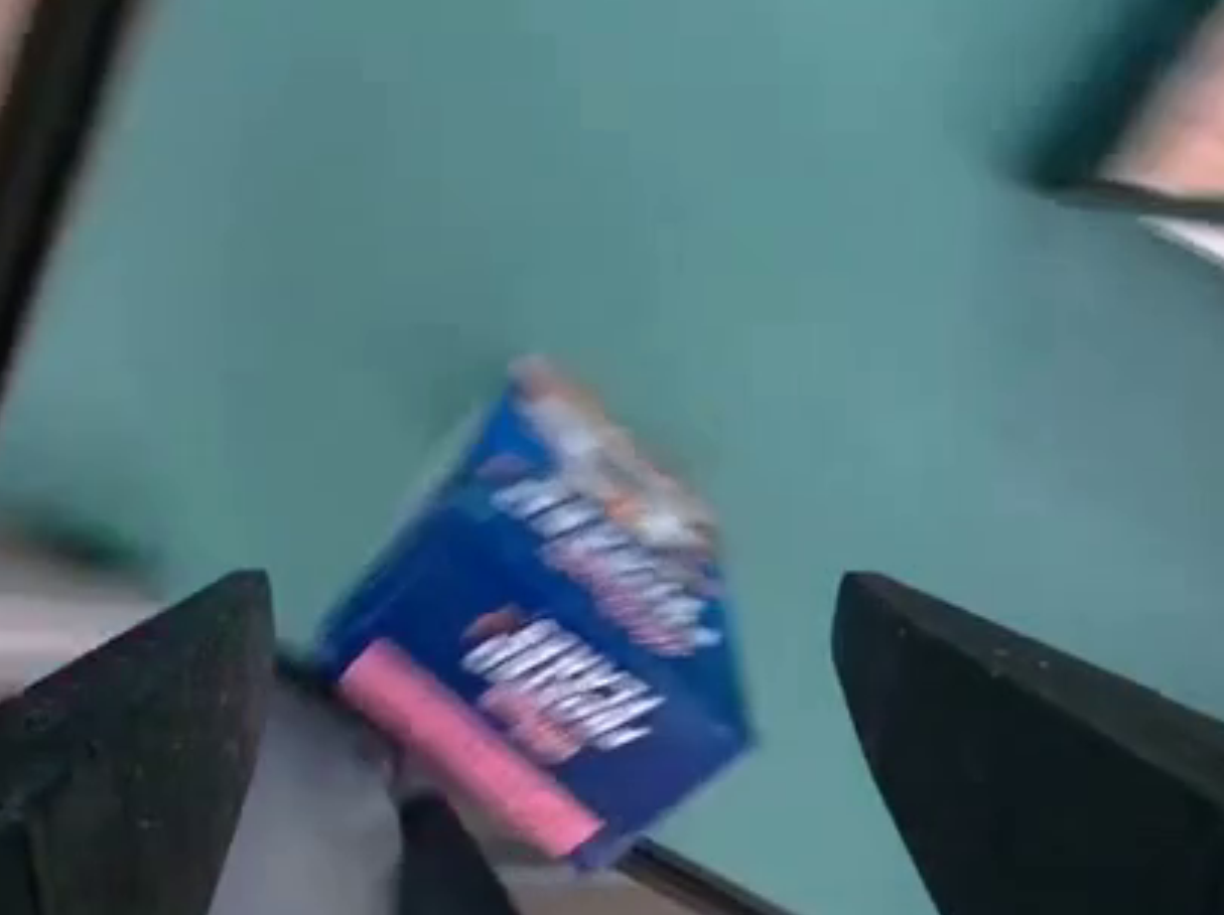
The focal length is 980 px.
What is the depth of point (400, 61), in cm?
27.5
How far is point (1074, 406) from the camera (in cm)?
26.7
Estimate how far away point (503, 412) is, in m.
0.235
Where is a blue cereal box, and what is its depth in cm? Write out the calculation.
Location: (530, 641)
Edges: (418, 508), (730, 756)
Apparent size = sqrt((730 - 418)^2 + (756 - 508)^2) = 399 px
Actual size ≈ 7.1 cm
Depth = focal length * actual size / apparent size = 980 * 7.1 / 399 = 17.4 cm
